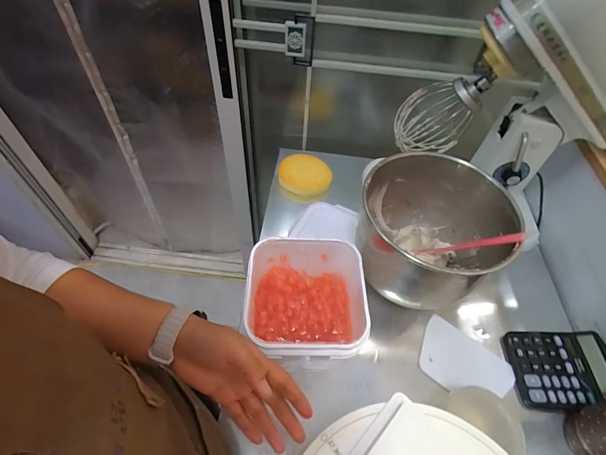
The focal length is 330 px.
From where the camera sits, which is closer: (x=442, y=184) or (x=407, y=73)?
(x=442, y=184)

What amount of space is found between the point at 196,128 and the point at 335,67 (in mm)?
633

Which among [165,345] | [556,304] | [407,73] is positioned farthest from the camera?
[556,304]

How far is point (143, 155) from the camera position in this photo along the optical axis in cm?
111.4

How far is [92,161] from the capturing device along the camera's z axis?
1225mm

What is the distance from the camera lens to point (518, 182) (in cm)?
63.1

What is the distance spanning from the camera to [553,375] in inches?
21.32

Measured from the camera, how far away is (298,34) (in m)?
0.652

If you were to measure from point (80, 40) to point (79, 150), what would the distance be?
0.455 m

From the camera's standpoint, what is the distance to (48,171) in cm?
131.8

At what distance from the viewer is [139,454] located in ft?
0.825

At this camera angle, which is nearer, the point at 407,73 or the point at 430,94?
the point at 430,94

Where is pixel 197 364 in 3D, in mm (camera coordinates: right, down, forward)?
(-107, 138, 344)

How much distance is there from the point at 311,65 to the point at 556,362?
0.702 metres

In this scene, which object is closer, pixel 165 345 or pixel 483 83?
pixel 165 345

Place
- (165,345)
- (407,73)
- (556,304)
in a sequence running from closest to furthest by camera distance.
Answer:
(165,345) → (407,73) → (556,304)

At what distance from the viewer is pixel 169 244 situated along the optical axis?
5.109 ft

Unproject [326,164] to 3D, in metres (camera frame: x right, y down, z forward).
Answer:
(0.058, -0.159, 0.822)

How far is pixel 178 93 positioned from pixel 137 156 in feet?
0.854

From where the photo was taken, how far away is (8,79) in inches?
39.24

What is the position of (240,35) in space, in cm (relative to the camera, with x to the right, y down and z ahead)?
(-13.8, -42.5, 71.4)

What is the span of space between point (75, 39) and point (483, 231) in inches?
42.80

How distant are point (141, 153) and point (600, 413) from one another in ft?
4.128
